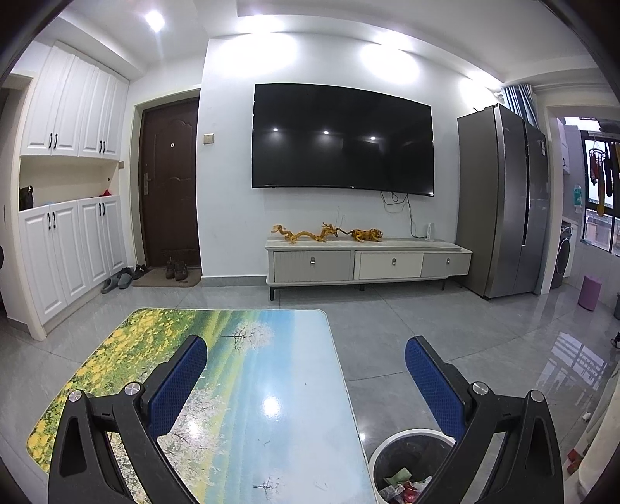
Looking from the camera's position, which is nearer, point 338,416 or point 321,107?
point 338,416

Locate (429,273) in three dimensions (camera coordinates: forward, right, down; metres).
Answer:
(1.865, 1.067, 0.032)

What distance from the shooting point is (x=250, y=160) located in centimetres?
170.8

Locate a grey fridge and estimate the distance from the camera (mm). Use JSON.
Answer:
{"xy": [503, 202], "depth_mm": 1390}

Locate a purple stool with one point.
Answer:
[589,292]

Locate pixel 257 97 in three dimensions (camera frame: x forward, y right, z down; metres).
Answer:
(1.481, -0.381, -1.354)

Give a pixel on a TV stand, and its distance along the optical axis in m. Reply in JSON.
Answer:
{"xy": [368, 261], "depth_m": 1.766}

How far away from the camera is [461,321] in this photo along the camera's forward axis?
1423 millimetres

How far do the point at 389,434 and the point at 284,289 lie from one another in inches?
57.00

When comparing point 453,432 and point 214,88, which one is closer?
point 453,432

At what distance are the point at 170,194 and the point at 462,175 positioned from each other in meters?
3.091

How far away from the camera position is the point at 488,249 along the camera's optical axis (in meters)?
1.645

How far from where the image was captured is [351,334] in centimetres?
135.5

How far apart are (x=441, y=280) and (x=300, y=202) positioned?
1.553m

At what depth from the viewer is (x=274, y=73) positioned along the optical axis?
147.6 centimetres

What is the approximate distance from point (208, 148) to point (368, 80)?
4.945ft

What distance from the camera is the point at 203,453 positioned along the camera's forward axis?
23.2cm

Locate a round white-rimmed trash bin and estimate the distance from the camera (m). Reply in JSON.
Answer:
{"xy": [407, 461], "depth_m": 0.445}

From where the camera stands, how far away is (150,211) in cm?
228.7

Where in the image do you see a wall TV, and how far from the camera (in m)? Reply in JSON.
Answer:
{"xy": [341, 140], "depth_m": 1.663}

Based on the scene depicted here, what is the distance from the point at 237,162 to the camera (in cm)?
170.1

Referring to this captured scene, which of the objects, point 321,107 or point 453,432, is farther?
point 321,107
